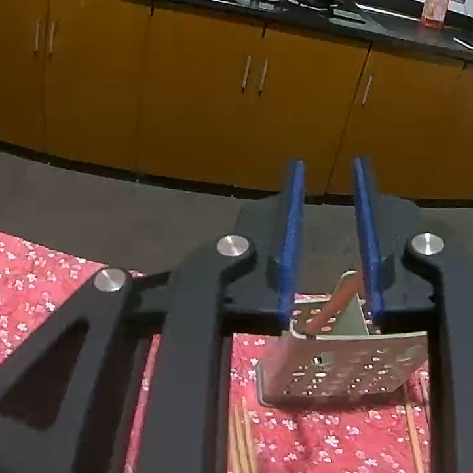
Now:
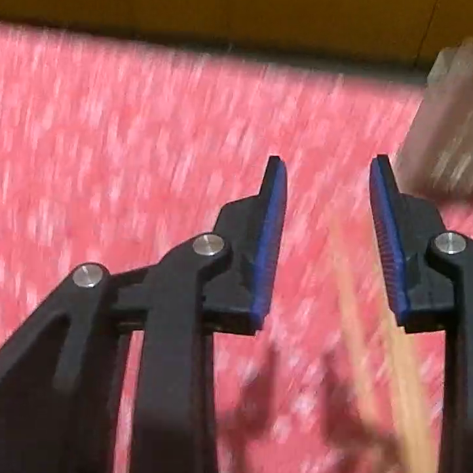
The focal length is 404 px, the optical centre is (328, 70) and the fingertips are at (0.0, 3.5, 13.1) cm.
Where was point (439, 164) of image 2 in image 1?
[287, 387]
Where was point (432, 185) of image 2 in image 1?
[286, 397]
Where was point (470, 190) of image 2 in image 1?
[326, 398]
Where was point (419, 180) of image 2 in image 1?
[272, 396]
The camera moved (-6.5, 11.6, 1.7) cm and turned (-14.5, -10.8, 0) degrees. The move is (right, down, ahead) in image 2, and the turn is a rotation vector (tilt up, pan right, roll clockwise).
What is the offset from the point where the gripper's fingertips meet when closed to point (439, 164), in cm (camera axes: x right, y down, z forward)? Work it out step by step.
In image 1: (287, 387)
Lens distortion: too large to triangulate
Depth ≈ 29.9 cm
Right of the camera ≈ 8.6 cm
Down from the camera ≈ 7.2 cm
Offset = (right, down, depth) − fingertips = (8.6, 7.2, 29.9) − (0.0, 3.5, 13.1) = (8.6, 3.7, 16.8) cm
Between the fingers? no
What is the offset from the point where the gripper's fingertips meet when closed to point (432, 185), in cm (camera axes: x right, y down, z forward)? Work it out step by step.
In image 1: (286, 397)
Lens distortion: too large to triangulate
Depth ≈ 31.5 cm
Right of the camera ≈ 8.5 cm
Down from the camera ≈ 9.4 cm
Offset = (right, down, depth) − fingertips = (8.5, 9.4, 31.5) − (0.0, 3.5, 13.1) = (8.5, 5.9, 18.4) cm
Between the fingers? no
